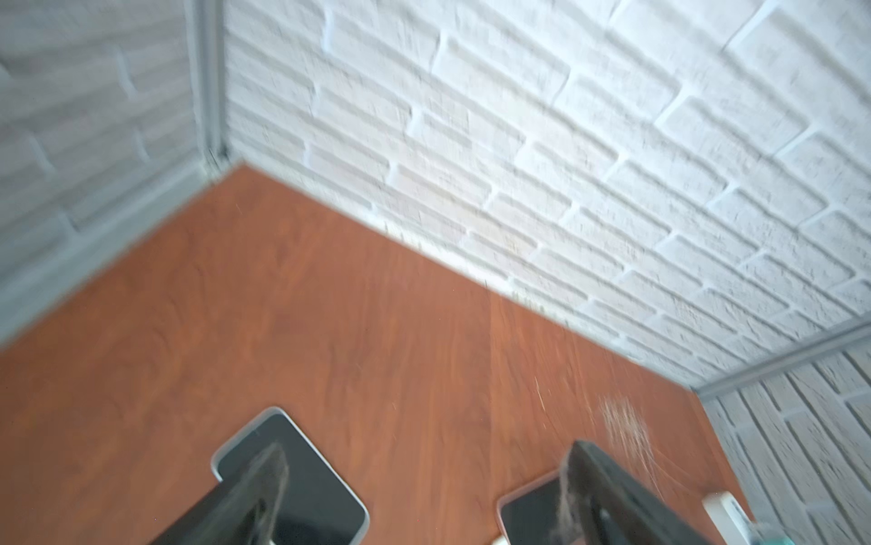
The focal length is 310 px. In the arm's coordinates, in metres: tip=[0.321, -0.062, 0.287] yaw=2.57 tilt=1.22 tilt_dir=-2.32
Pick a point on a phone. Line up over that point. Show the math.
Phone: at (322, 512)
Where the gripper would land: (304, 523)
Error right in the picture ≈ 0.014 m
Error up in the picture ≈ 0.009 m
Picture right, in the arm's axes = (cos(yaw), sin(yaw)) = (cos(2.57), sin(2.57)) = (-0.841, 0.541)
Picture up, in the arm's axes = (-sin(yaw), cos(yaw)) = (-0.541, -0.841)
Move = error right × picture right + error up × picture up = 0.014 × (-0.841, 0.541) + 0.009 × (-0.541, -0.841) = (-0.017, 0.000) m
New position = tip + move = (0.321, -0.062) + (-0.017, 0.000) = (0.304, -0.062) m
Distance to move = √((-0.017)² + 0.000²) = 0.017 m
Lined up already (within 0.02 m)? 0.017 < 0.02, so yes
